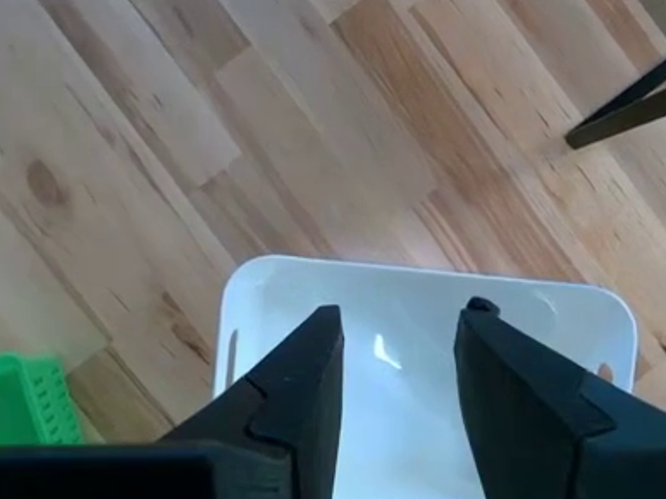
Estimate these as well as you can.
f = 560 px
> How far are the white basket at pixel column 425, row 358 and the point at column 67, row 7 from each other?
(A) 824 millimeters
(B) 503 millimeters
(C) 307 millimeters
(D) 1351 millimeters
C
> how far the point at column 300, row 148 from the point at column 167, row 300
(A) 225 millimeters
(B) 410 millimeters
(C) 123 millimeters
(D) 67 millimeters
C
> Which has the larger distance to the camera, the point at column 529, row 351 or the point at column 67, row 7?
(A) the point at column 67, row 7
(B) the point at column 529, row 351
A
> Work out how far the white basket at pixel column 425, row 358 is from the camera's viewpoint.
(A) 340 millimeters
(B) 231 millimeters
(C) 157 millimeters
A
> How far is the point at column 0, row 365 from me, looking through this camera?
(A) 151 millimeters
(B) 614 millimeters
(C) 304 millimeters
C
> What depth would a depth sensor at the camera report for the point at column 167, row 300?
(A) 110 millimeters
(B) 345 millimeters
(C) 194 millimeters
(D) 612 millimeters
B
